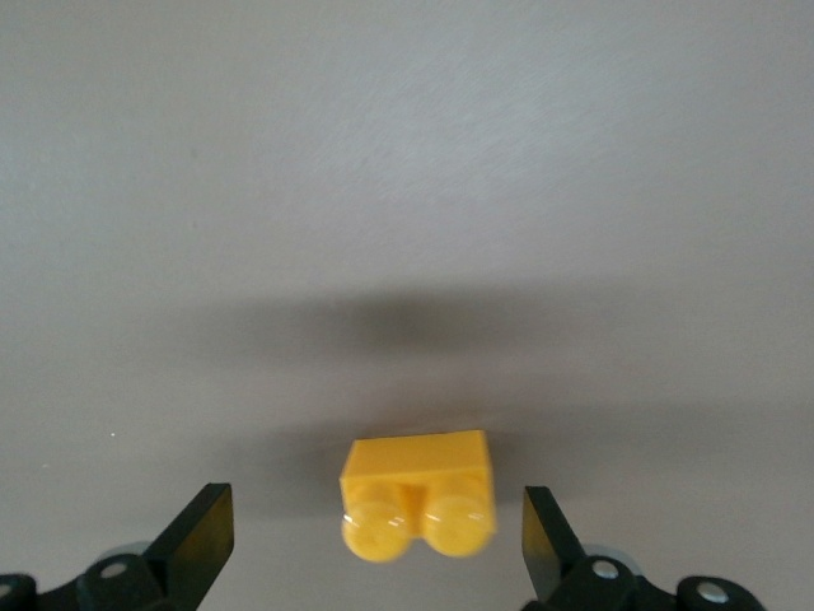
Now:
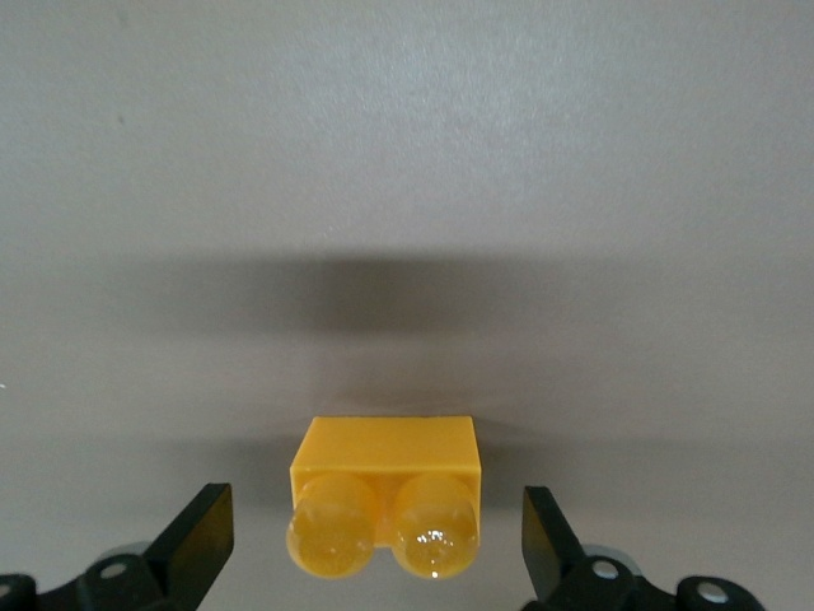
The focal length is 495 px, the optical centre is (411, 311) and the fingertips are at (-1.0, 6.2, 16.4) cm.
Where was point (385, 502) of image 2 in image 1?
[416, 500]
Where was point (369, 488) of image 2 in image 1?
[403, 490]
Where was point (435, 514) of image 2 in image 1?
[457, 507]
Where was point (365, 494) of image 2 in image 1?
[400, 495]
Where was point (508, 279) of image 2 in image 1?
[513, 309]
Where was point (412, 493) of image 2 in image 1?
[438, 492]
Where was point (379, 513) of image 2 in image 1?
[412, 509]
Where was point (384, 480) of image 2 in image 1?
[415, 483]
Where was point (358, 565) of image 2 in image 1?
[399, 552]
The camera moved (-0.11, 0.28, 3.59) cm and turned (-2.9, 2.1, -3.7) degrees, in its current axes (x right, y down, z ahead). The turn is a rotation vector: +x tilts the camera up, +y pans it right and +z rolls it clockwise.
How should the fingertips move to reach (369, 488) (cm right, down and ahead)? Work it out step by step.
In image 1: (403, 490)
Lens distortion: small
Corrected for the turn = (403, 490) rotated by (2.9, -2.1, 3.7) degrees = (375, 461)
Parallax in y = 461 − 488 = -27 px
Pixels from centre = 461 − 311 = 150 px
Depth = (focal length × move down − pixels from centre × move ahead) ÷ parallax = (495 × 0.28 − 150 × 3.59) ÷ (-27) = (138.6 − 538.5) ÷ (-27) = -399.9 ÷ (-27) = 14.8 cm
Right of the camera = (x − centre x) × depth ÷ focal length = (369 − 411) × 14.8 ÷ 495 = -1.3 cm
Down from the camera = (y − centre y) × depth ÷ focal length = (488 − 311) × 14.8 ÷ 495 = 5.3 cm
From the fingertips = (right, down, depth) − fingertips = (-1.3, 5.3, 14.8) − (-1.0, 6.2, 16.4) = (-0.3, -0.9, -1.6) cm
Would the fingertips close on that exact spot? maybe
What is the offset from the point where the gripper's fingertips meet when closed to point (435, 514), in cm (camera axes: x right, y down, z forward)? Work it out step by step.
In image 1: (457, 507)
Lens distortion: small
Corrected for the turn = (457, 507) rotated by (2.9, -2.1, 3.7) degrees = (426, 480)
Parallax in y = 480 − 514 = -34 px
Pixels from centre = 480 − 311 = 169 px
Depth = (focal length × move down − pixels from centre × move ahead) ÷ parallax = (495 × 0.28 − 169 × 3.59) ÷ (-34) = (138.6 − 606.71) ÷ (-34) = -468.11 ÷ (-34) = 13.8 cm
Right of the camera = (x − centre x) × depth ÷ focal length = (435 − 411) × 13.8 ÷ 495 = 0.7 cm
Down from the camera = (y − centre y) × depth ÷ focal length = (514 − 311) × 13.8 ÷ 495 = 5.7 cm
From the fingertips = (right, down, depth) − fingertips = (0.7, 5.7, 13.8) − (-1.0, 6.2, 16.4) = (1.7, -0.5, -2.6) cm
Would the fingertips close on that exact spot? maybe
